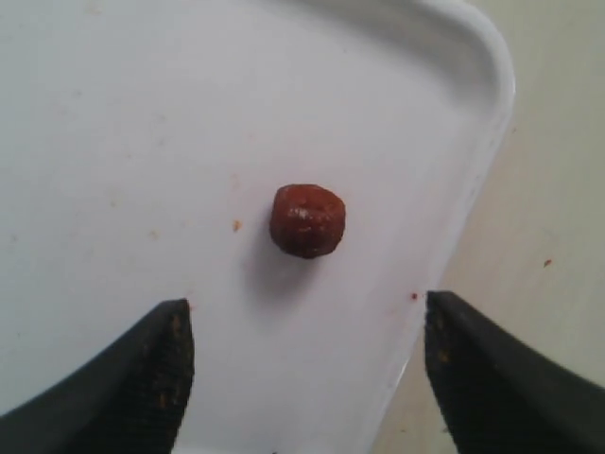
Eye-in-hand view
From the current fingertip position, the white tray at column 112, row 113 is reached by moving 0.057 m left, 0.049 m up and 0.037 m forward.
